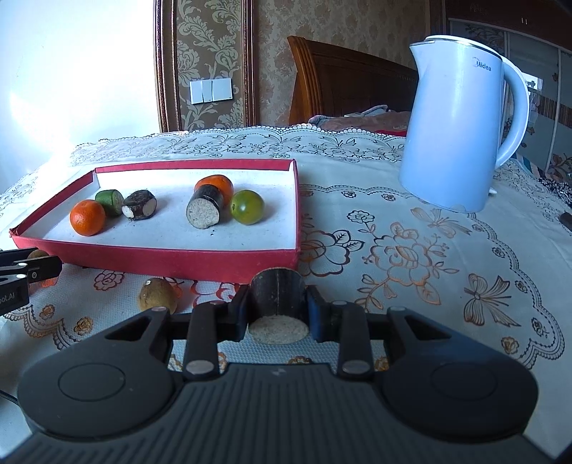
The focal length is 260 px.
How much more distant than the surface at (300, 326) is the surface at (98, 281) (centimetres)? Use a full sentence.
Subtracting the depth of the surface at (300, 326) from that of the surface at (98, 281) gives 7.6 cm.
The surface at (315, 291) closer than the surface at (257, 198)? Answer yes or no.
Yes.
Checking: how far is the surface at (459, 107) from my camera right now (centimetres)? Use a full sentence.
Seen from the camera, the surface at (459, 107) lies at a depth of 25.6 cm.
Estimate how far from the lens the surface at (349, 115) is. Answer in centimetres. Use a full sentence.
The surface at (349, 115) lies at roughly 133.8 cm from the camera.
Quick one: depth of the surface at (442, 60) (centimetres)? Use a full sentence.
Looking through the camera, the surface at (442, 60) is about 24.2 cm away.
